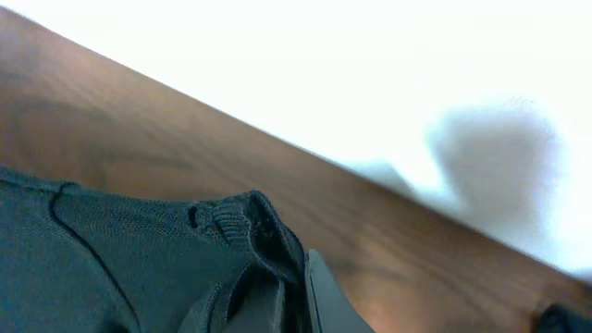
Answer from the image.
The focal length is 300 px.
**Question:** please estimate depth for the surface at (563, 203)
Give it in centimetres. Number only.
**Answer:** 17

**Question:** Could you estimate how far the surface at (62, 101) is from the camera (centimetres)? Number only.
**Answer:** 31

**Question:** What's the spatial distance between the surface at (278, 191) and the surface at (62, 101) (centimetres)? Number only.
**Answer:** 25

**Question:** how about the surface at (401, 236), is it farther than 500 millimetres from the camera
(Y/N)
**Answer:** N.

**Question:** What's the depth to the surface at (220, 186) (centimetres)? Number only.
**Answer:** 27

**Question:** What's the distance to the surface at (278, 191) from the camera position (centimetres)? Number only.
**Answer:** 27

